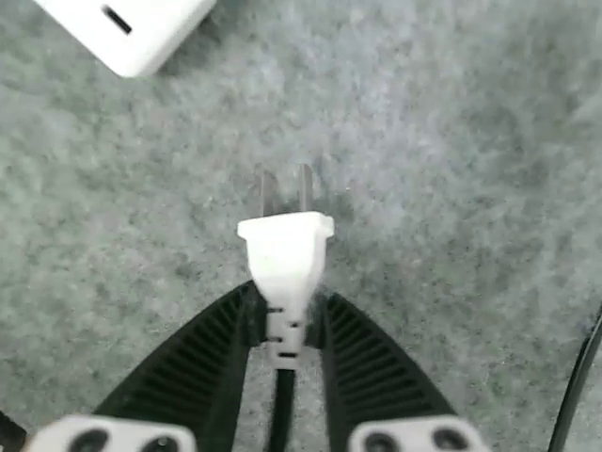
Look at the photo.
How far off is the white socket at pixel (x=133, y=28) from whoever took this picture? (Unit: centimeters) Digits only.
9.9

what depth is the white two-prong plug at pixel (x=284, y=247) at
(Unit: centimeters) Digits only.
11.7

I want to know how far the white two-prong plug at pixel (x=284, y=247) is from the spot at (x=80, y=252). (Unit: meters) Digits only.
0.063

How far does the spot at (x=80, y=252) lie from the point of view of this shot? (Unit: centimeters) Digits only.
12.9

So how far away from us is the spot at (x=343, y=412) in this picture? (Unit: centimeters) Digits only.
8.5

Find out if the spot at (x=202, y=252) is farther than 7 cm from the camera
yes

